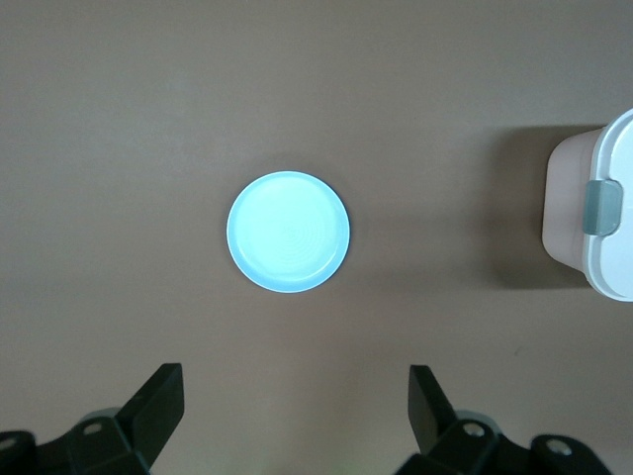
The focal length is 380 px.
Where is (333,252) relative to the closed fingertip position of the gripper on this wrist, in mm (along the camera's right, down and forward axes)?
(32, -45, 432)

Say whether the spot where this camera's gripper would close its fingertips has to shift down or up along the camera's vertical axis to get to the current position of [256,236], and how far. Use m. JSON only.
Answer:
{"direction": "up", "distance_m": 0.071}

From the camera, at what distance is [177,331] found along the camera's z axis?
62.2 cm

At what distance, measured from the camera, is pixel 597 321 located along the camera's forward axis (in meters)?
0.639

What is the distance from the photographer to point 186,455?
66.1 cm

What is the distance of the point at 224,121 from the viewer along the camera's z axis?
569mm

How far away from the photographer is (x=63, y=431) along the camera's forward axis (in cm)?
64.6

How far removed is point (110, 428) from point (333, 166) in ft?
1.686

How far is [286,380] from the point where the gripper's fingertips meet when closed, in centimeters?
50.9

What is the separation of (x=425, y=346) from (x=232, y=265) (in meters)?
0.344

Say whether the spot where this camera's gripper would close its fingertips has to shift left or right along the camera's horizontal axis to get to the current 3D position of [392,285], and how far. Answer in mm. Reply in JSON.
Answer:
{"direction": "right", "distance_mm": 127}

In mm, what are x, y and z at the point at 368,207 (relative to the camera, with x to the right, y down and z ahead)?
(76, -53, 597)

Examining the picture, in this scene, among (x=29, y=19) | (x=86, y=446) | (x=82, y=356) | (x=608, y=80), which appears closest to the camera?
(x=86, y=446)

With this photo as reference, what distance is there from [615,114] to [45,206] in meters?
0.886

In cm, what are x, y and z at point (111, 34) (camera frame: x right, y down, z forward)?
(-29.8, -29.7, 54.4)

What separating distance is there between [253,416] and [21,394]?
0.387 m

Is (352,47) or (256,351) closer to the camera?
(352,47)

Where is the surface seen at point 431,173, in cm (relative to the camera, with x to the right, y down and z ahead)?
(17.3, -10.5, 59.0)

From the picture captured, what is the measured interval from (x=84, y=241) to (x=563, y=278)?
0.770 metres

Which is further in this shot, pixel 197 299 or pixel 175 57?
pixel 197 299

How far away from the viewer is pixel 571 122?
582 mm

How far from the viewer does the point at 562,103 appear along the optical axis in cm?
57.7

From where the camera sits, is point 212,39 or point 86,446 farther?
point 212,39

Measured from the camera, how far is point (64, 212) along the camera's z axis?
1.922 ft

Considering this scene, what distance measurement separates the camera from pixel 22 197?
581 millimetres

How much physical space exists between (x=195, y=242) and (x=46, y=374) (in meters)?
0.339

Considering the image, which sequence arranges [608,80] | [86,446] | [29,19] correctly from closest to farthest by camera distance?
[86,446] < [29,19] < [608,80]
